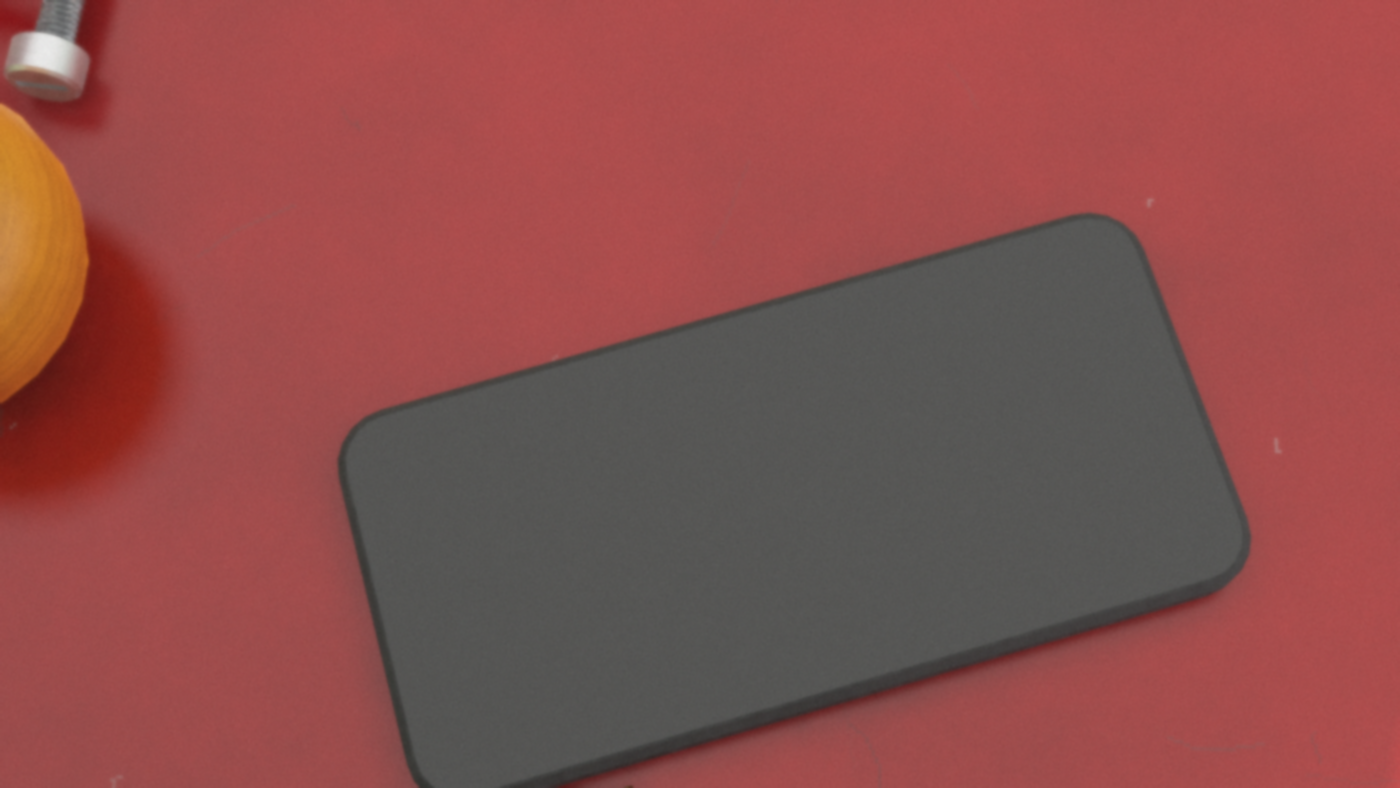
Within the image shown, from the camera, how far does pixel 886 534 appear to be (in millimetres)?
356

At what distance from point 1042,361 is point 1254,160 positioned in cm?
6.3

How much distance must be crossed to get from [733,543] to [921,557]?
0.112 ft

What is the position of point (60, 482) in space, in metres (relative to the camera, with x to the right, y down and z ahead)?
(-0.122, 0.017, 0.373)

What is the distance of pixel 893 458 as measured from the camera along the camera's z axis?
0.360 m

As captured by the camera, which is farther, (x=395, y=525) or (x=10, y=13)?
(x=10, y=13)

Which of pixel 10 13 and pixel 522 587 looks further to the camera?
pixel 10 13

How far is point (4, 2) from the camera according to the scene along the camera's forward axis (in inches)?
15.90

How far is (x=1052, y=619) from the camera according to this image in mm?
350

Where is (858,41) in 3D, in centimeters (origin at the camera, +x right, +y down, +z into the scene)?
(3.2, -7.1, 39.4)

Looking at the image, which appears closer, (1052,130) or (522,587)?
(522,587)

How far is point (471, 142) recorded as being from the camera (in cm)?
39.1

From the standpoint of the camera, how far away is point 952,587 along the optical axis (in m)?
0.352

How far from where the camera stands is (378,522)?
0.360m

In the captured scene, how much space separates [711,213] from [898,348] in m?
0.048

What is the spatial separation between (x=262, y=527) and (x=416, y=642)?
40 mm

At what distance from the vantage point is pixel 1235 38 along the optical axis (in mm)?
392

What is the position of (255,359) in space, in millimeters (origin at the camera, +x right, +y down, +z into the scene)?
(-86, -7, 379)

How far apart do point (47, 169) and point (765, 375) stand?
13.5 centimetres

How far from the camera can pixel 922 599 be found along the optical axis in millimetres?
352

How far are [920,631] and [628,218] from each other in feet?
0.328
